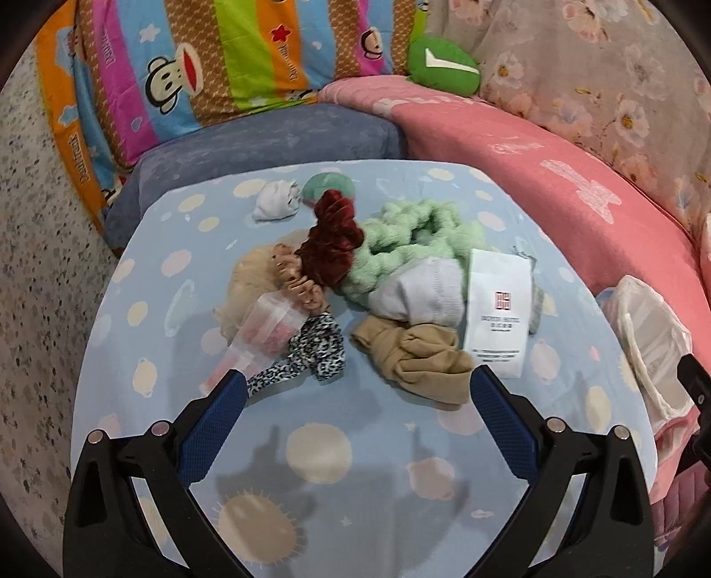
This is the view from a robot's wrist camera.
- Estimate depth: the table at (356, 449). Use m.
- Somewhere near 0.178 m.
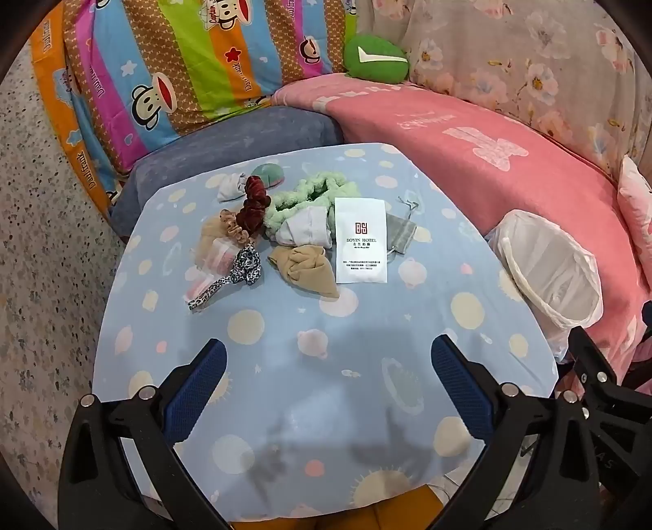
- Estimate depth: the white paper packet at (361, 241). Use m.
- Somewhere near 0.321 m.
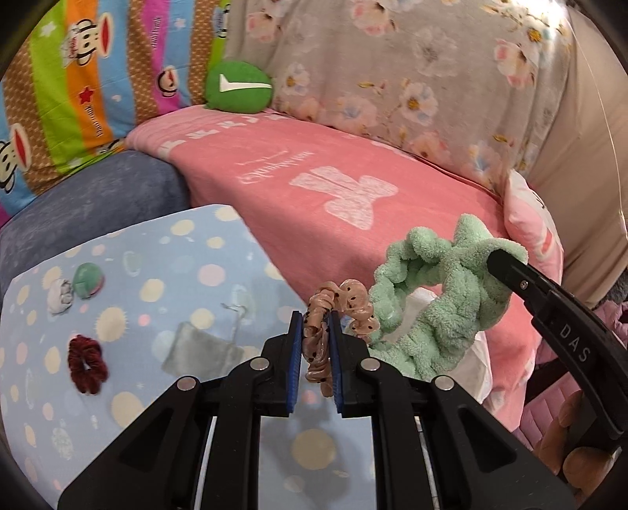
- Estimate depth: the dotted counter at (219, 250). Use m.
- Somewhere near 0.412 m.
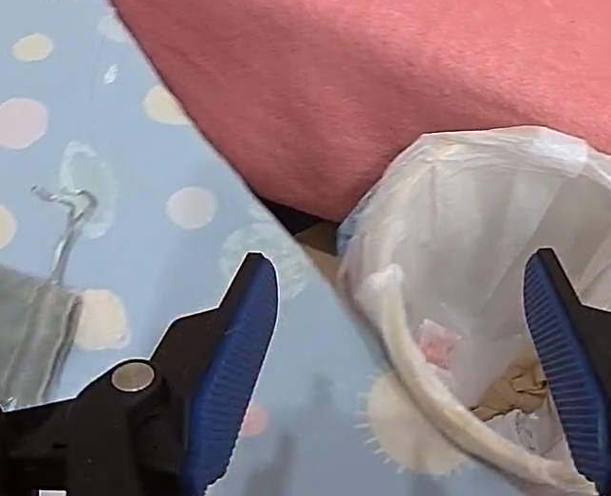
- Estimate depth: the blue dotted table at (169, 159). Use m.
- Somewhere near 0.355 m.
